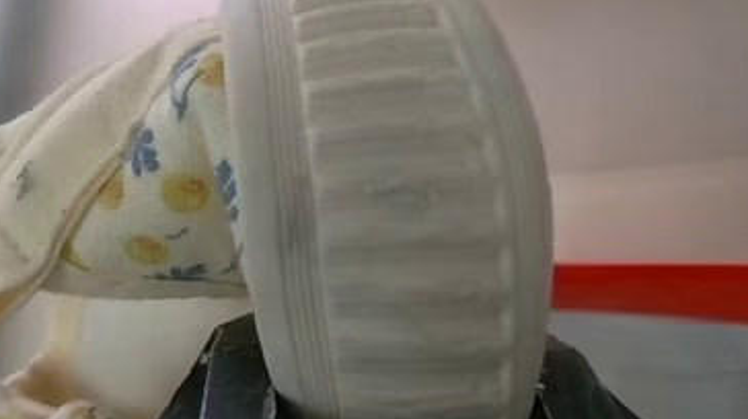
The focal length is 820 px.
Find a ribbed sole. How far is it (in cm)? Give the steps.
Pixel: (391, 153)
Opposite edges: (255, 310), (548, 284)
Apparent span = √((548 − 255)² + (310 − 284)²) = 294 px
True span ≈ 2.4 cm
Depth = focal length × true span / apparent span = 820 × 2.4 / 294 = 6.7 cm
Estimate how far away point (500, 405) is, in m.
0.065
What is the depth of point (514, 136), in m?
0.067
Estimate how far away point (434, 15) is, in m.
0.073
